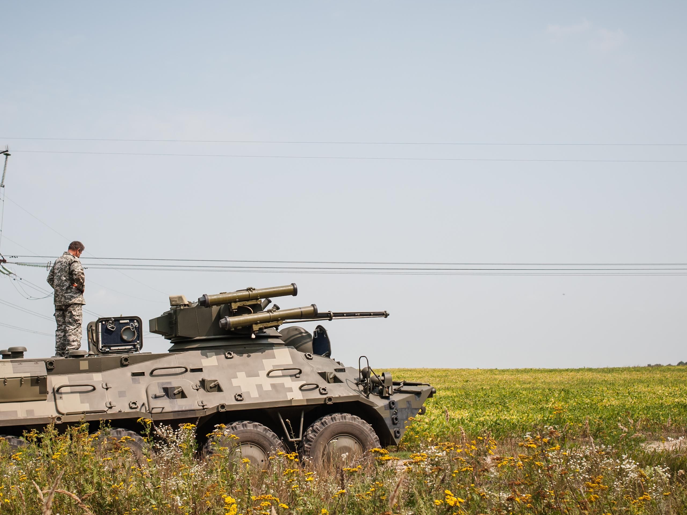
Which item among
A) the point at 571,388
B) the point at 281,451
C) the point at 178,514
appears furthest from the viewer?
the point at 571,388

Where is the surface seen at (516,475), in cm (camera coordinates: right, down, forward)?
(147, 187, 658)

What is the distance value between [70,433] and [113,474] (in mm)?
2742

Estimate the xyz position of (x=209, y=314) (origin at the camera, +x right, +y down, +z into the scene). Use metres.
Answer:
(-2.03, 0.86, 11.35)

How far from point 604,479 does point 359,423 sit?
5.00 metres

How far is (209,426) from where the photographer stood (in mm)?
10528

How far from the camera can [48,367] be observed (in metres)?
9.66

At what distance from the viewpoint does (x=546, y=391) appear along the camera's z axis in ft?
91.6

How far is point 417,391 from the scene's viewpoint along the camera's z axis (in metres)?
11.7

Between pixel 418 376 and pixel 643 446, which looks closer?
pixel 643 446

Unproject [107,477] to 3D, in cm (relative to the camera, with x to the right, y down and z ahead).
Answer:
(-178, 166, 560)

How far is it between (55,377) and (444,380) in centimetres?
3002

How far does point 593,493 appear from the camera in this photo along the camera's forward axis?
5.30m

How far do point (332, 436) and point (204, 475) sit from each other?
170 inches

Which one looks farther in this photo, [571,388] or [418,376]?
[418,376]

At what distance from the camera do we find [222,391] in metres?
10.3

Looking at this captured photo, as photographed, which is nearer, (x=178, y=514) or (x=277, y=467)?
(x=178, y=514)

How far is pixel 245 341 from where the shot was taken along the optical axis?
11.3 m

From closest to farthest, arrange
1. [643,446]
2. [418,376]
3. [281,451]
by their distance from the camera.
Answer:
[281,451]
[643,446]
[418,376]

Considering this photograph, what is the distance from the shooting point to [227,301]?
1130 cm

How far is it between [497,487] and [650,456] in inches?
178

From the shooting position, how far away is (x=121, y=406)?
9714 mm

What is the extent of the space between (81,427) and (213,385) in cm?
298
